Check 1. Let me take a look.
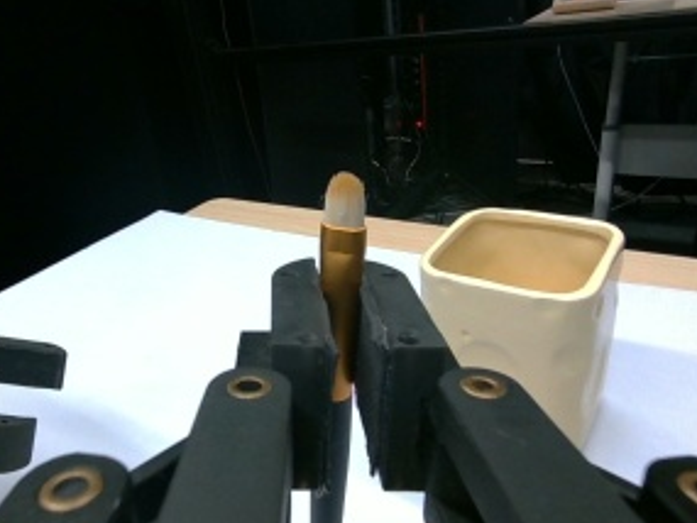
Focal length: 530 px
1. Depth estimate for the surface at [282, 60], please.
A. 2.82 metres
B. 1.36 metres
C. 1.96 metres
B
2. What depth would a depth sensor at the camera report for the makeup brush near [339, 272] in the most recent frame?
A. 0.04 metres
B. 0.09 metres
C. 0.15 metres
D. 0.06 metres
B
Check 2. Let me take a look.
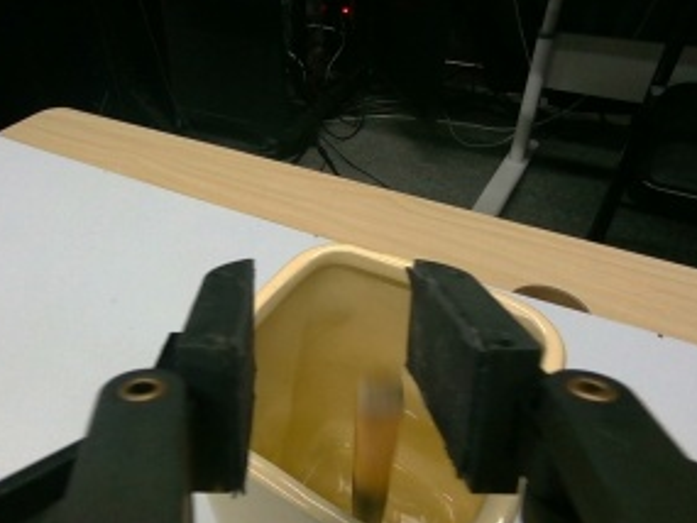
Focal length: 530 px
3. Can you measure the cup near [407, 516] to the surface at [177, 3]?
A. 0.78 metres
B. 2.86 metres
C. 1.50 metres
C
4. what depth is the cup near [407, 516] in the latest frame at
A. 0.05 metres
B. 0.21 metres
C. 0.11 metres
B
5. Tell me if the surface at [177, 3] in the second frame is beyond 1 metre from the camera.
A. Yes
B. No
A
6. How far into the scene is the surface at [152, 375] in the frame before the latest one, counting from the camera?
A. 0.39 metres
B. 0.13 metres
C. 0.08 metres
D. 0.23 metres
A
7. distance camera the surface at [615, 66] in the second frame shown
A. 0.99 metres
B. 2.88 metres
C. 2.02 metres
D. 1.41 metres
D
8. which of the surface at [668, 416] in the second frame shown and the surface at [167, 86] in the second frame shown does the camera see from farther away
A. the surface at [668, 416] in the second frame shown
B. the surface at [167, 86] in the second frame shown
B
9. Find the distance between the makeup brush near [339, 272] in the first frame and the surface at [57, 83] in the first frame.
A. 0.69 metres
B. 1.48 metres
B
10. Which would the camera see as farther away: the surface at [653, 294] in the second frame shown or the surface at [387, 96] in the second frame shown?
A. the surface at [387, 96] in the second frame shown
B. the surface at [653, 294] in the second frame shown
A
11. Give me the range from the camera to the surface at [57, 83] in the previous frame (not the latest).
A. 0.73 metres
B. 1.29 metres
B
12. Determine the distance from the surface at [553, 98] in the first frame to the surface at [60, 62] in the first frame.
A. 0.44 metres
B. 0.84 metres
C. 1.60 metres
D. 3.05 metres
C
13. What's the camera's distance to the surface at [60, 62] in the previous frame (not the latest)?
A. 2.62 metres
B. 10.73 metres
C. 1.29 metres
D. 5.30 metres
C
